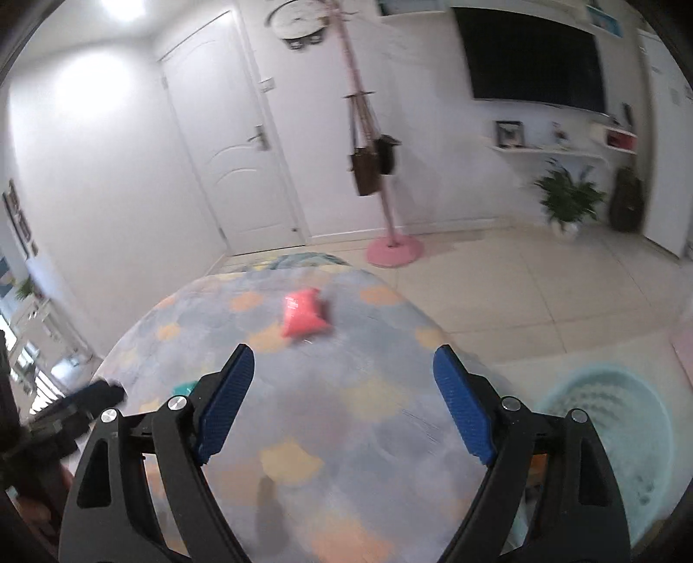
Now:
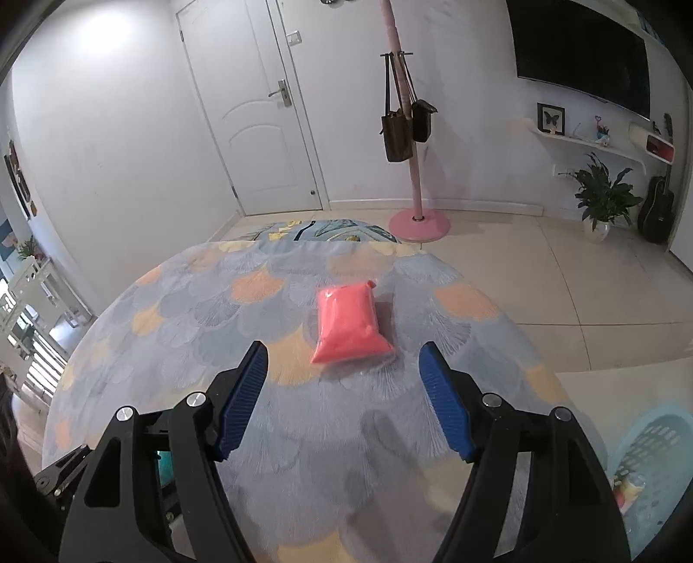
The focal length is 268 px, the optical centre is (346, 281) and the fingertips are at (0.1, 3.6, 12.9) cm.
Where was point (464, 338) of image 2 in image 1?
[375, 316]
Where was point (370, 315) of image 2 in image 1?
[314, 307]
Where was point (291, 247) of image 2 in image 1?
[269, 274]
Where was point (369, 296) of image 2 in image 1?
[315, 298]
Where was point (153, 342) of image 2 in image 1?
[175, 344]
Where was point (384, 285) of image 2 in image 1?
[326, 291]
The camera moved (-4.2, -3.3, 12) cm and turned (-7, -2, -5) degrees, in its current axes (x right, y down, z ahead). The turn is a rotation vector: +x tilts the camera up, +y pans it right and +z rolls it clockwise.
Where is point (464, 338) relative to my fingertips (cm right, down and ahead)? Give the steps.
In image 1: (375, 316)
Lens distortion: too large to triangulate
Depth by eye: about 17.0 cm
Right of the camera: about 8.2 cm
Down from the camera: about 3.9 cm
From the fingertips = (right, down, depth) - fingertips = (8.2, 3.9, 17.0) - (0.1, 3.6, 12.9) = (8.1, 0.3, 4.1) cm
Would closing now pinch that exact spot? no
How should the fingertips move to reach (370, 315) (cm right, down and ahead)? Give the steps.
In image 1: (314, 307)
Lens distortion: small
Corrected for the turn = (314, 307) rotated by (7, 2, 5) degrees = (323, 272)
Disparity in x = 323 - 370 = -47 px
Pixels from centre = 323 - 346 = -23 px
Depth = (focal length * move right - pixels from centre * move ahead) / disparity = (268 * (-4.2) - (-23) * 12) / (-47) = (-1125.6 - (-276)) / (-47) = -849.6 / (-47) = 18.1 cm
Right of the camera = (x - centre x) * depth / focal length = (370 - 346) * 18.1 / 268 = 1.6 cm
Down from the camera = (y - centre y) * depth / focal length = (315 - 281) * 18.1 / 268 = 2.3 cm
From the fingertips = (right, down, depth) - fingertips = (1.6, 2.3, 18.1) - (0.1, 3.6, 12.9) = (1.5, -1.3, 5.2) cm
Would closing now pinch that exact spot? no
